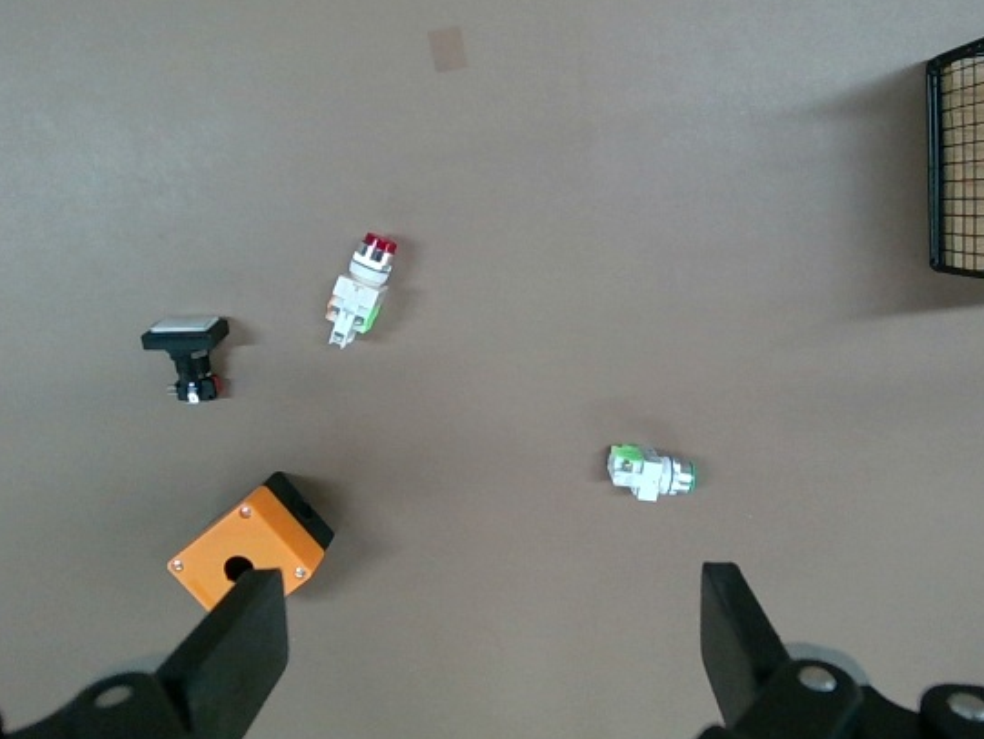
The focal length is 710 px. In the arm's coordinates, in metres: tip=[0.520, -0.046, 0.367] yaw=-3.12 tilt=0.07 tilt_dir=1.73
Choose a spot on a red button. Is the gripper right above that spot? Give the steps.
Red button: at (361, 288)
Going straight down, the gripper lands at: (523, 319)
Offset right in the image: about -0.114 m
Offset up in the image: about 0.030 m
Image right, in the arm's axes = (cos(yaw), sin(yaw)) = (cos(-3.12), sin(-3.12)) = (-1.000, -0.022)
Image up, in the arm's axes = (-sin(yaw), cos(yaw)) = (0.022, -1.000)
Move = offset right * image right + offset up * image up = -0.114 * (-1.000, -0.022) + 0.030 * (0.022, -1.000) = (0.115, -0.027) m
New position = tip + move = (0.520, -0.046) + (0.115, -0.027) = (0.635, -0.073) m
Length of the move = sqrt(0.115^2 + (-0.027)^2) = 0.118 m
Lined up (within 0.02 m)? 0.118 >= 0.02, so no
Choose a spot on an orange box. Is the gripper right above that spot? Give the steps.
Orange box: at (250, 539)
Going straight down, the gripper lands at: (523, 319)
Offset right in the image: about -0.193 m
Offset up in the image: about -0.139 m
Image right, in the arm's axes = (cos(yaw), sin(yaw)) = (cos(-3.12), sin(-3.12)) = (-1.000, -0.022)
Image up, in the arm's axes = (-sin(yaw), cos(yaw)) = (0.022, -1.000)
Move = offset right * image right + offset up * image up = -0.193 * (-1.000, -0.022) + (-0.139) * (0.022, -1.000) = (0.190, 0.143) m
New position = tip + move = (0.520, -0.046) + (0.190, 0.143) = (0.710, 0.097) m
Length of the move = sqrt(0.190^2 + 0.143^2) = 0.238 m
Lined up (within 0.02 m)? 0.238 >= 0.02, so no
